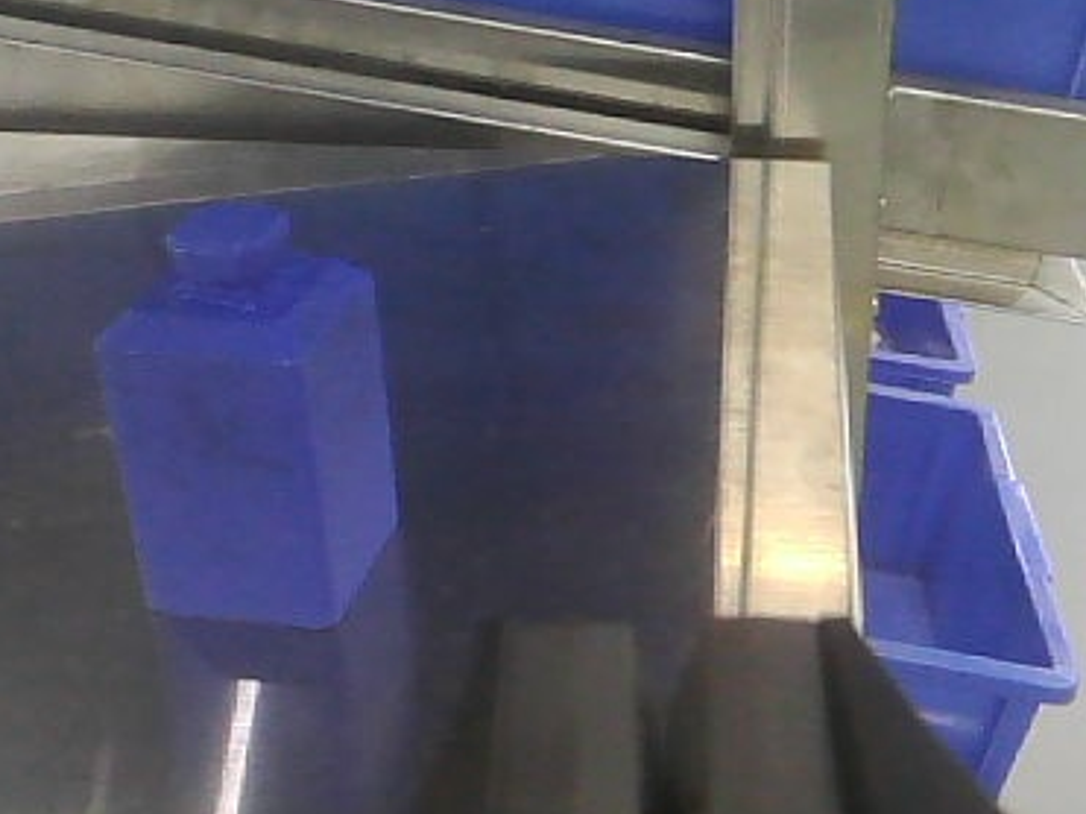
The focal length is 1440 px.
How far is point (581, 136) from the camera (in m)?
0.60
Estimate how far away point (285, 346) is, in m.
0.29
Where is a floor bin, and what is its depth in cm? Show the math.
Pixel: (961, 551)
Edge pixels: (903, 387), (1005, 781)
Apparent size = sqrt((1005 - 903)^2 + (781 - 387)^2) = 407 px
Physical size ≈ 35.3 cm
Distance = focal length * physical size / apparent size = 1440 * 35.3 / 407 = 124.9 cm
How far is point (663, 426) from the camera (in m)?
0.40
